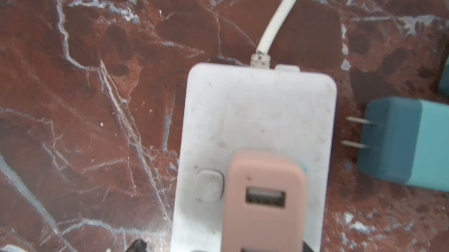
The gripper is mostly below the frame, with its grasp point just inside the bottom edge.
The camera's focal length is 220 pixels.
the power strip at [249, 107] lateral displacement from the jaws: 0.016 m right
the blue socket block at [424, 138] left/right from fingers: 0.103 m right
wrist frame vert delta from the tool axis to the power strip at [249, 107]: 0.041 m up
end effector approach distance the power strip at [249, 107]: 0.047 m
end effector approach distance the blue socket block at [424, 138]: 0.035 m
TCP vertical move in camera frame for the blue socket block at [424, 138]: up
